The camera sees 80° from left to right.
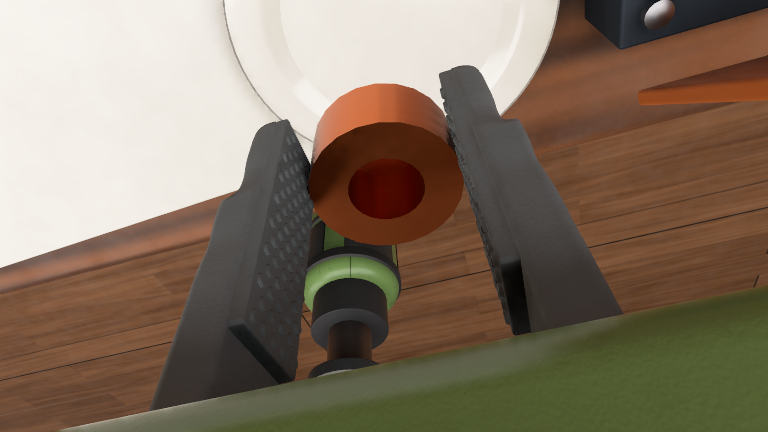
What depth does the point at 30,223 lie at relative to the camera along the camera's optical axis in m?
0.346

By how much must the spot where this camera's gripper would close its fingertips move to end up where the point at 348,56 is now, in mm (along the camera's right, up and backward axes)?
(-17, 60, -125)

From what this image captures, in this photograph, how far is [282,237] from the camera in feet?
0.337

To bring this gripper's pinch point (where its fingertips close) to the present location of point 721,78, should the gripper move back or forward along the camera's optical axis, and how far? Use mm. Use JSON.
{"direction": "forward", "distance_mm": 35}

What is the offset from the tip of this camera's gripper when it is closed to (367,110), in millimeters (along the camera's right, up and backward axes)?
(-1, -5, 21)

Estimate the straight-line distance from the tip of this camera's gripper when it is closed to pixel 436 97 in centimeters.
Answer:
15.5

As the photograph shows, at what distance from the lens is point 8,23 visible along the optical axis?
0.252 metres

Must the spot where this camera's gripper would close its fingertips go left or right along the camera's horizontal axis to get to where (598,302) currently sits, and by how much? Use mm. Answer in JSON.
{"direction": "right", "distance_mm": 32}

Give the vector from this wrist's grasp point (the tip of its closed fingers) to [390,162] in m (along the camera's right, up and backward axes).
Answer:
(0.006, -0.015, -0.008)

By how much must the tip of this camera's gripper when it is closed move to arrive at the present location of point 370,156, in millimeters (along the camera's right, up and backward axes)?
(0, -17, 20)

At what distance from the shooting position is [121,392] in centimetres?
199.3

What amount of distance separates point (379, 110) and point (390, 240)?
4.2 centimetres

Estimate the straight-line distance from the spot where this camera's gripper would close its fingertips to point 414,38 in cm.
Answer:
14.0

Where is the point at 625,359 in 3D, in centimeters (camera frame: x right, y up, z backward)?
(2.2, -1.3, -4.3)

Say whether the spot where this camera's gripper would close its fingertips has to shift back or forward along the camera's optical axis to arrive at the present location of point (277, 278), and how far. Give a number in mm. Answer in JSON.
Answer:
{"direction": "back", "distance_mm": 47}

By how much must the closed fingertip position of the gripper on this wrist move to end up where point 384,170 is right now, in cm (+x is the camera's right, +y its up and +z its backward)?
(0.4, -1.8, -1.0)

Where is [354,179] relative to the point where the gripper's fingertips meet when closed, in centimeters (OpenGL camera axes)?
(-0.5, -2.1, -0.1)

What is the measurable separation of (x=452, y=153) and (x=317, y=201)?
4.0 cm

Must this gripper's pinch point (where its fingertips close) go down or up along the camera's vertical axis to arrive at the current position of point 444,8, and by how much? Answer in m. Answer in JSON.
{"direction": "up", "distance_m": 0.081}

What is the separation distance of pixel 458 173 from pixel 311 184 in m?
0.041
